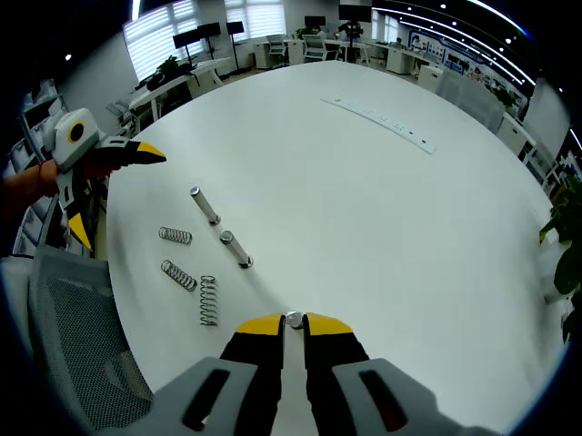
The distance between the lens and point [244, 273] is 20 centimeters.
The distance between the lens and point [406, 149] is 29 centimeters.
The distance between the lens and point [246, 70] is 349 centimeters.
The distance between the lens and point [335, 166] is 27 centimeters.
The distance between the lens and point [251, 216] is 23 centimeters.
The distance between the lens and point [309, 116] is 36 centimeters.
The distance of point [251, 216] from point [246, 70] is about 514 centimeters.
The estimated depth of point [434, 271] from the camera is 18 centimeters.
